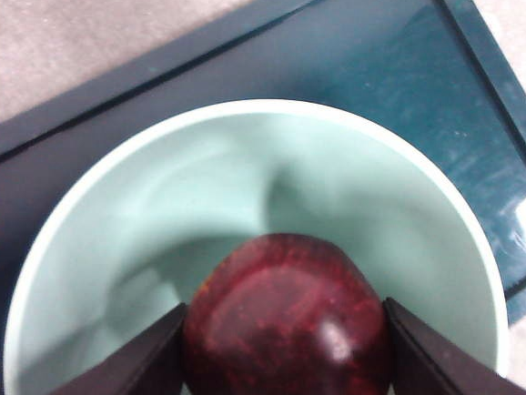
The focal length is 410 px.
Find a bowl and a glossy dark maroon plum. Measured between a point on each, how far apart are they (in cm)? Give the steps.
Bowl: at (219, 176), depth ≈ 13.5 cm
Glossy dark maroon plum: at (288, 353), depth ≈ 8.8 cm
Difference across the image ≈ 4.8 cm
Depth difference = 13.5 − 8.8 = 4.7 cm
Straight-line distance = √(difference across the image² + depth difference²) = √(4.8² + 4.7²) = 6.7 cm
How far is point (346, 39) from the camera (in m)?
0.169
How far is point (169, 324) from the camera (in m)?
0.105
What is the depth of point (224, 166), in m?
0.131
